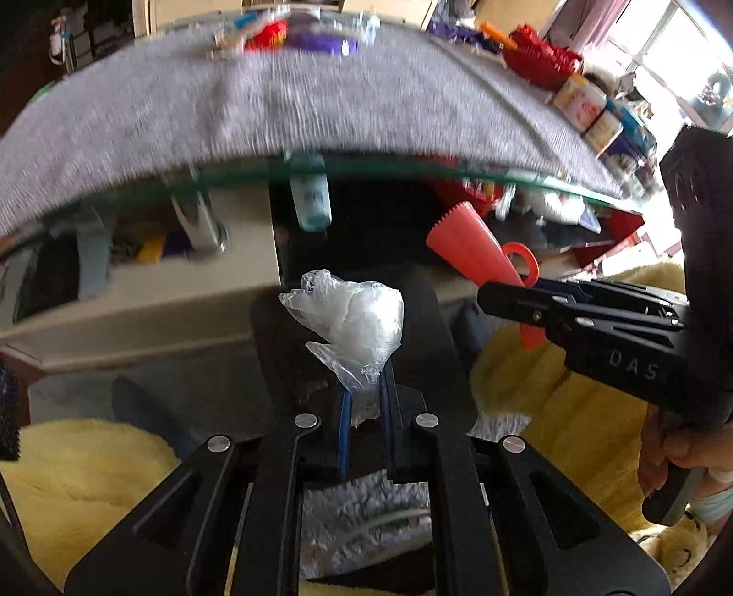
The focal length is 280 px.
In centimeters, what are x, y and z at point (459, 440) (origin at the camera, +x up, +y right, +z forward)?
(-3.9, 2.5, 6.6)

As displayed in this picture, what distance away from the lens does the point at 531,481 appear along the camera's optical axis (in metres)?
0.051

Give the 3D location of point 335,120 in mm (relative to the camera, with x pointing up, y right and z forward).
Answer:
(107, -20, 149)

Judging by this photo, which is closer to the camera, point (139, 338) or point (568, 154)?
point (568, 154)

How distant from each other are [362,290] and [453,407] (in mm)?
205

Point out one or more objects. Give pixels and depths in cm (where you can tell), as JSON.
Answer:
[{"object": "grey-clothed table", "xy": [320, 105], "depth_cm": 15.4}, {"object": "crumpled clear plastic bag", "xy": [353, 321]}]

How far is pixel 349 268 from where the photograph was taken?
312 millimetres

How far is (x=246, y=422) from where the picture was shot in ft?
1.295

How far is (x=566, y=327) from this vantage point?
89 millimetres

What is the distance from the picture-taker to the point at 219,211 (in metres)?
0.286

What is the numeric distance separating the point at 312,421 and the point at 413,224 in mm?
323

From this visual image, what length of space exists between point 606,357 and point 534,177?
190 mm

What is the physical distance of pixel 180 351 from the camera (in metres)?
0.384

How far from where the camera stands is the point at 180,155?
113 millimetres

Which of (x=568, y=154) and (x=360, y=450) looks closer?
(x=360, y=450)

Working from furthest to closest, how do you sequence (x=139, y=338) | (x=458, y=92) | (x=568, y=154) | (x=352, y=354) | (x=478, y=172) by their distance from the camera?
(x=139, y=338)
(x=568, y=154)
(x=458, y=92)
(x=478, y=172)
(x=352, y=354)

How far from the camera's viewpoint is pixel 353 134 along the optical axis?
14.7 cm

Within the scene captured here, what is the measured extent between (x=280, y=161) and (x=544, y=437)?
33.3cm
